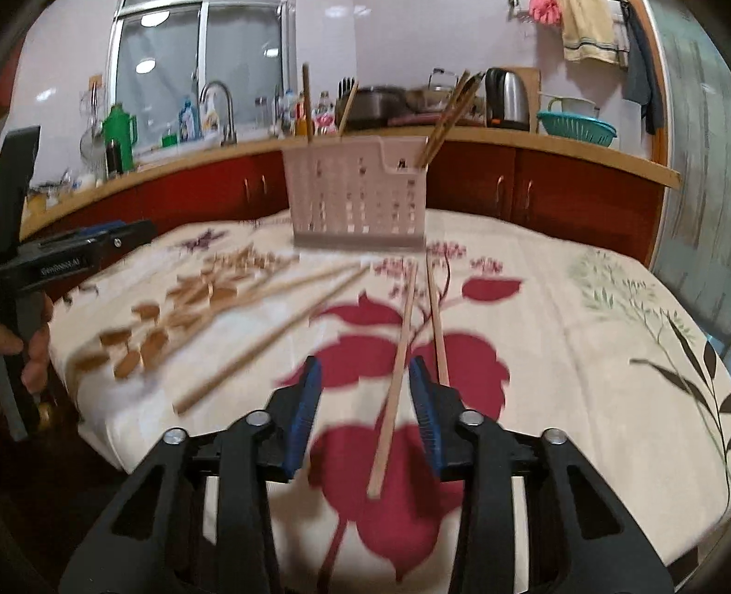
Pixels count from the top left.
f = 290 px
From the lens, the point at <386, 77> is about 51.9 inches away.
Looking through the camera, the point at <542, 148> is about 19.4 inches away.
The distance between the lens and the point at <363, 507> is 4.2 inches.
